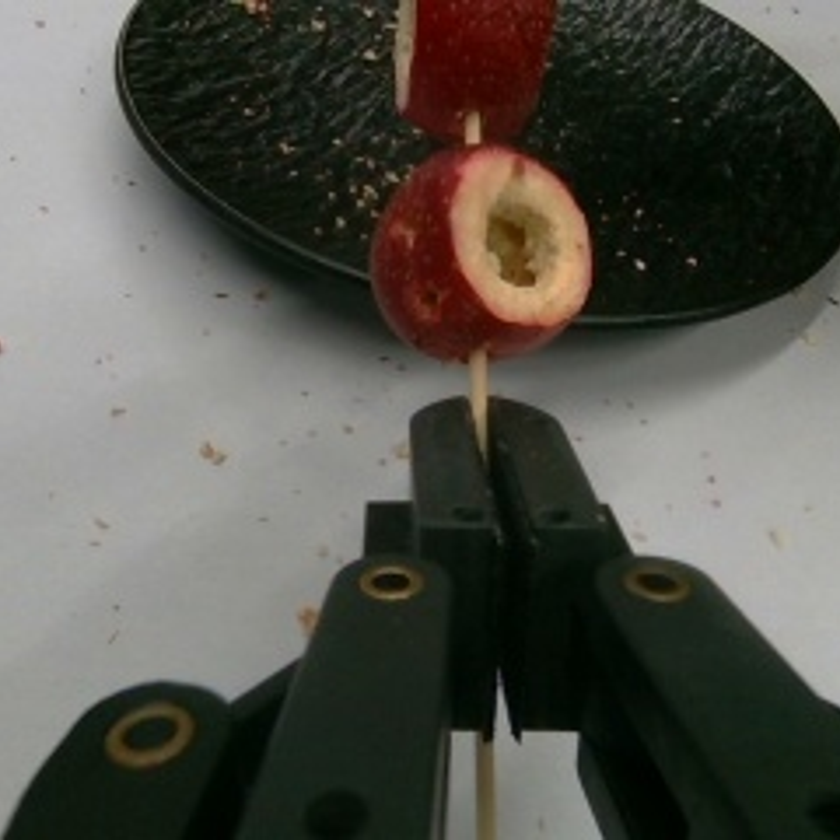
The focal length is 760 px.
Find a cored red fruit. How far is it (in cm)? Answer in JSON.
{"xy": [477, 260], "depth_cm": 8.2}
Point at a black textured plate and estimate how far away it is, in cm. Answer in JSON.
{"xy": [691, 138], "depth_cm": 23.2}
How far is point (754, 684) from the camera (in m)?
0.06
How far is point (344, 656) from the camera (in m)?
0.06
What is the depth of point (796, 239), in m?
0.19
